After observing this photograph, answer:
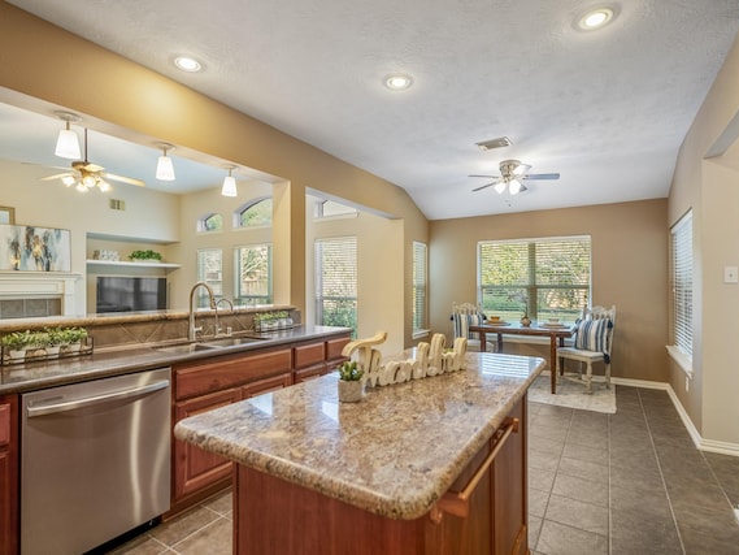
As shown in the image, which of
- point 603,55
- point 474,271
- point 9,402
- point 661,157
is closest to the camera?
point 9,402

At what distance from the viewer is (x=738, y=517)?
6.93 ft

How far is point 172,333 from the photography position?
285cm

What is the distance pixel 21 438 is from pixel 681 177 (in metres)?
5.41

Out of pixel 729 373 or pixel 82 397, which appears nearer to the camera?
pixel 82 397

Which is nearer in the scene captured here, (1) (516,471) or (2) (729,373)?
(1) (516,471)

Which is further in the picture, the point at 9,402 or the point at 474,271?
the point at 474,271

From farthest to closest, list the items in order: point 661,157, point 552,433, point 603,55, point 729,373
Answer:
point 661,157, point 552,433, point 729,373, point 603,55

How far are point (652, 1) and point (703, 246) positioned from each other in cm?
191

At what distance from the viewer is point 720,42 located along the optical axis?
88.5 inches

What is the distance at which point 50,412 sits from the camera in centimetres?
169

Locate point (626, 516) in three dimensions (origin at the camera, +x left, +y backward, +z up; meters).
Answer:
(-1.49, -2.20, -1.38)

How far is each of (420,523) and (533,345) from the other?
539 cm

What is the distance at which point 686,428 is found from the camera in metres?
3.42

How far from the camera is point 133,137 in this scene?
2.61 metres

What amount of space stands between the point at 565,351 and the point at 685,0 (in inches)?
148

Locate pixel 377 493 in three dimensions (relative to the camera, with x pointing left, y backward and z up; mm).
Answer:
(-16, -742, -416)

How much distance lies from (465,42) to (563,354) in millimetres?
3895

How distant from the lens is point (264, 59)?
8.12 feet

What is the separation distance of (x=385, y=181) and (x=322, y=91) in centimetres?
240

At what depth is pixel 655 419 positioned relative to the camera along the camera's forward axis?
369cm

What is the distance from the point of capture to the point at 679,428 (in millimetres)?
3440

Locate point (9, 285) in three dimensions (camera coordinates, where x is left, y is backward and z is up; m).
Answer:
(4.84, -5.24, -0.10)
